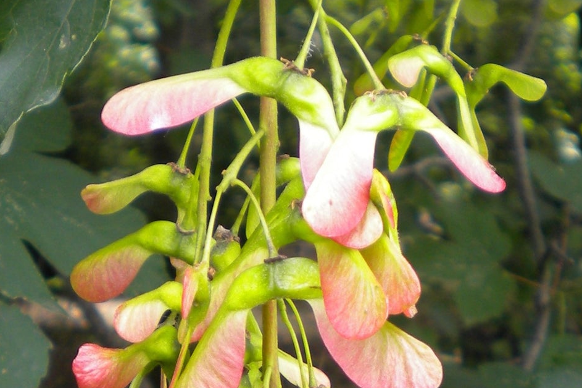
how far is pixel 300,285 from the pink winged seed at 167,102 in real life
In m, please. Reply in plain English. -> From the pink winged seed at 167,102 to pixel 300,285 it is 0.036 m.
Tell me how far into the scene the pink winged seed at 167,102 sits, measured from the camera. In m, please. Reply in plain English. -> The pink winged seed at 167,102 lies at roughly 0.209 m from the camera.
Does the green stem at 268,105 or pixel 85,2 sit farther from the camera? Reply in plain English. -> Of the green stem at 268,105 and pixel 85,2, the camera is farther from pixel 85,2.
